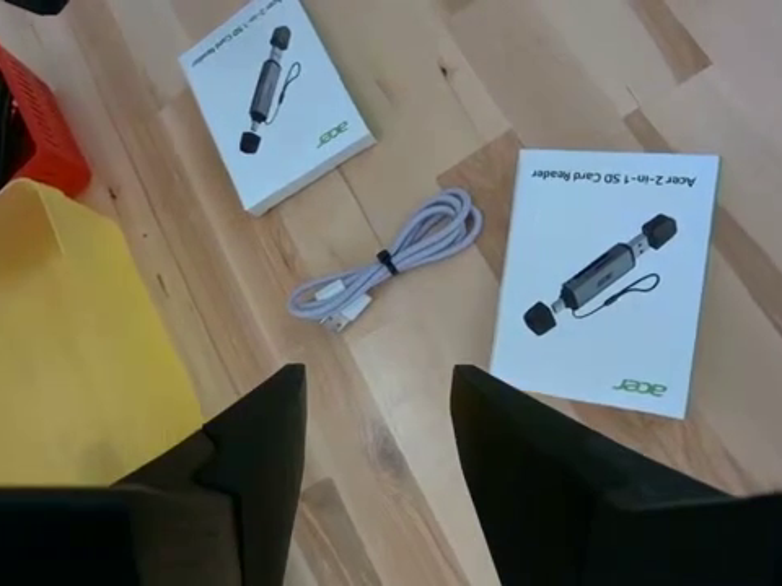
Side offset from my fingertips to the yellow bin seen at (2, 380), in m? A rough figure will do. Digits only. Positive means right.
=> -0.26
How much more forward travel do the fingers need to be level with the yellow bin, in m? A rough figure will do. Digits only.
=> 0.25
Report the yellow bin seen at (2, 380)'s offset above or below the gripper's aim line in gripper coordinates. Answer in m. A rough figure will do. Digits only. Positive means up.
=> -0.14
